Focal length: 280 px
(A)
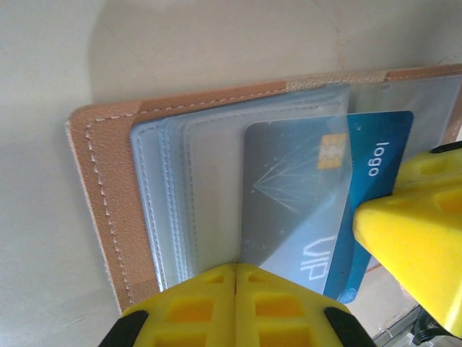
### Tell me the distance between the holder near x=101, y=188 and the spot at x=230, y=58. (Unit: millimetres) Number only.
47

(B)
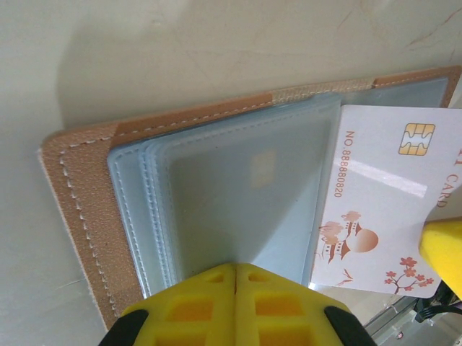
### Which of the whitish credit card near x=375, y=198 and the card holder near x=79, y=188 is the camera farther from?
whitish credit card

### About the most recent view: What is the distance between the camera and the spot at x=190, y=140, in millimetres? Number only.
67

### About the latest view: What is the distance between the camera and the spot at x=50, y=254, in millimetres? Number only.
70

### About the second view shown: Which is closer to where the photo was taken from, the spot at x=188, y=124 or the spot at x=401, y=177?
spot at x=188, y=124

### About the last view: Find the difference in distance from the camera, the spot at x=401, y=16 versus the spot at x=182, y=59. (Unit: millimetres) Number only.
33

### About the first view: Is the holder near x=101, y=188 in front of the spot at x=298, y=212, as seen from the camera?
yes

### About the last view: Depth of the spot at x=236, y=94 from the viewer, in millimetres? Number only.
79

